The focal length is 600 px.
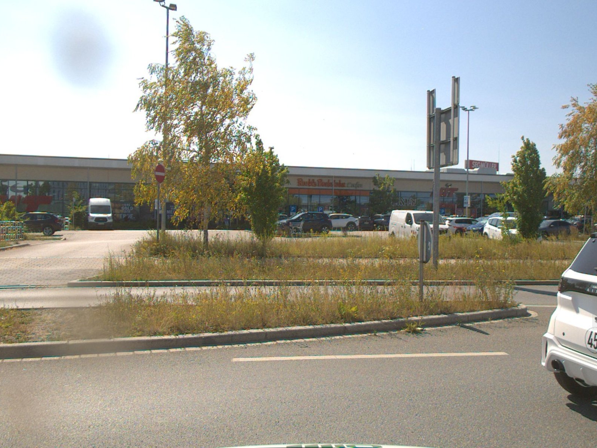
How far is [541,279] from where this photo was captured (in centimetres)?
442

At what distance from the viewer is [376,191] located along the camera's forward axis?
218 ft

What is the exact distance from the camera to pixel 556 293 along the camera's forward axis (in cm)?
425

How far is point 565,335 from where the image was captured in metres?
4.11

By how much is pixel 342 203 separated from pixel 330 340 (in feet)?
233

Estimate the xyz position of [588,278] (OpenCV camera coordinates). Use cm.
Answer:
(193, 35, 400)

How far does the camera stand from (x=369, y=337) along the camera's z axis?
23.7 feet

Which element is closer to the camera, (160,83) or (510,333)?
(510,333)

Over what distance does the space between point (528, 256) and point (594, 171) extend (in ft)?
65.5

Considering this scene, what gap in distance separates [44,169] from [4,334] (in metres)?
59.8

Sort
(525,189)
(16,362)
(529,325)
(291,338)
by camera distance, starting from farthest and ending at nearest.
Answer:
1. (525,189)
2. (291,338)
3. (16,362)
4. (529,325)

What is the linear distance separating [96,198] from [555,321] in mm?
63455

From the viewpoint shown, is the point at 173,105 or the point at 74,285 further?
the point at 173,105

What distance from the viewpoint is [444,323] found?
8.23 m

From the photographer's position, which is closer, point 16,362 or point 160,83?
point 16,362

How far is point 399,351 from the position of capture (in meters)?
6.61

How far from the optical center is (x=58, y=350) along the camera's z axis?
6187mm

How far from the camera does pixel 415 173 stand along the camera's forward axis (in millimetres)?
69480

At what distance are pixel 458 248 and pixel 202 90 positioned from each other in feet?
33.4

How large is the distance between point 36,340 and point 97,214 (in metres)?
48.0

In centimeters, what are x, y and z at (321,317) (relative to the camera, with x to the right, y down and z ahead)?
(30, 112, 763)

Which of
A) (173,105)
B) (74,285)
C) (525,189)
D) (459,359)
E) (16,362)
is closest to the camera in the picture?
(16,362)

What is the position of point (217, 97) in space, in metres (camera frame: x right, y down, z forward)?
(-2.89, -4.30, 21.48)
